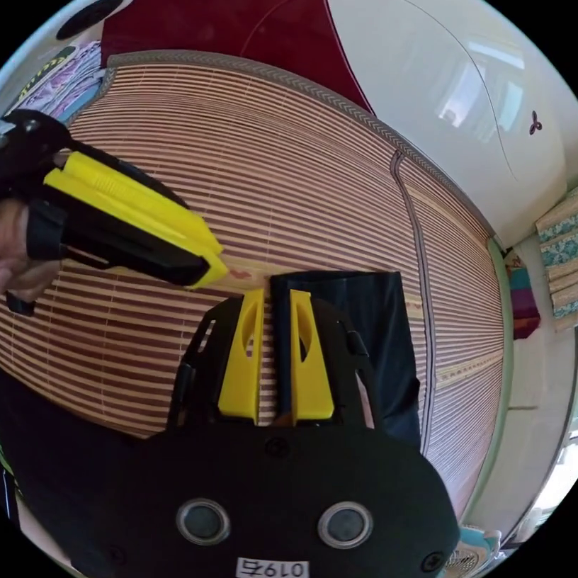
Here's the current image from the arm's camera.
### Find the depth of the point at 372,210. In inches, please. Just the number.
14.5

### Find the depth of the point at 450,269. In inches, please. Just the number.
17.8

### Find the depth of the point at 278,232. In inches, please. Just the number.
10.6

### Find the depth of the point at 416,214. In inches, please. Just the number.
17.5

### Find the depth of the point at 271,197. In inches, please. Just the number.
11.1

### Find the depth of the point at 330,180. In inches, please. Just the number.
13.5

